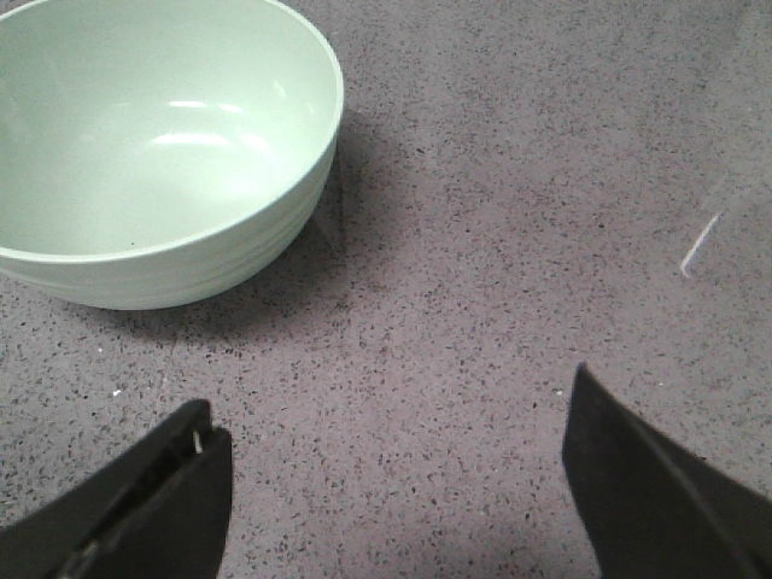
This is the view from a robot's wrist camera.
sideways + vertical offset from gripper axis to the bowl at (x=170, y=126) Left: 13.6cm, up: 2.8cm.
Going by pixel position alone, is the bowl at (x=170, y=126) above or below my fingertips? Above.
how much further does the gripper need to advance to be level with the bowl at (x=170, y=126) Around 27.9cm.
